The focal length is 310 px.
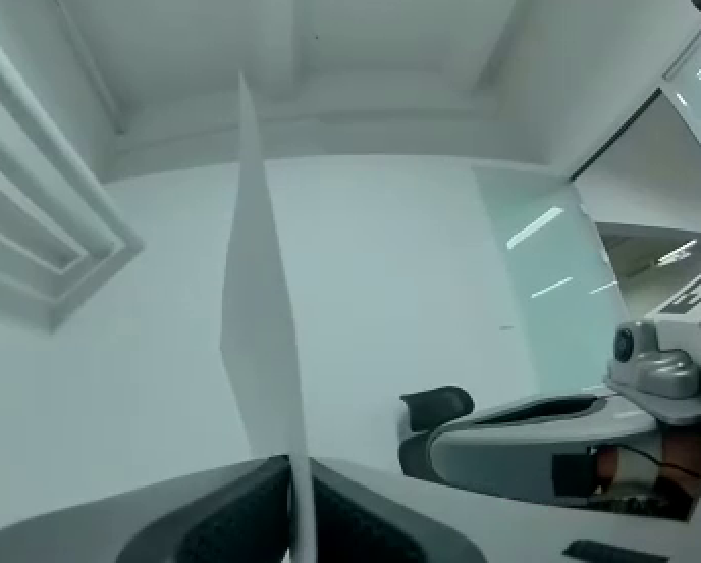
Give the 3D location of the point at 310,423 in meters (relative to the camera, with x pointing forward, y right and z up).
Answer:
(1.261, -0.161, -0.626)

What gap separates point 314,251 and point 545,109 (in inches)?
87.61

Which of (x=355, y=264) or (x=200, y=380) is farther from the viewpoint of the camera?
(x=355, y=264)

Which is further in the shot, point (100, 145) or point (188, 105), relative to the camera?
point (188, 105)

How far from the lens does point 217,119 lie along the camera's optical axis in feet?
6.49

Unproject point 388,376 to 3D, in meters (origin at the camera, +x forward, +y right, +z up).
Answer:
(1.413, 0.185, -0.440)

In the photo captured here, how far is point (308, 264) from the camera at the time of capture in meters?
1.55

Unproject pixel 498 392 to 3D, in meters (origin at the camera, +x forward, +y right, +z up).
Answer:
(1.495, 0.776, -0.550)

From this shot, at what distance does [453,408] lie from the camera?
50.02 inches

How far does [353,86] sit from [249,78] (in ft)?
2.62

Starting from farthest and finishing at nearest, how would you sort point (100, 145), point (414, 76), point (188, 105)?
point (414, 76) → point (188, 105) → point (100, 145)

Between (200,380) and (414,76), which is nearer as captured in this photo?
(200,380)

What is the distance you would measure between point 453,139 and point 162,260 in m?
2.16

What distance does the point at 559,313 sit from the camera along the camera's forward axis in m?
1.76

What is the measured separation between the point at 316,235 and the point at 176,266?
2.462ft

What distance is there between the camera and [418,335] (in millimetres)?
1520

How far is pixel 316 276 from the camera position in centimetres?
152.9

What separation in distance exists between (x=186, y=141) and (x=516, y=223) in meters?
2.25

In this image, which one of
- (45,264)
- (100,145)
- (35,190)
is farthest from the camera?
(100,145)

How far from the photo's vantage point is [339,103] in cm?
218.7

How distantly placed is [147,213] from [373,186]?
131.1 cm

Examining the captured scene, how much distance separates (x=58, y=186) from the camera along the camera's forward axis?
92.5 centimetres

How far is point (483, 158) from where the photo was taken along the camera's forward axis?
2130 millimetres
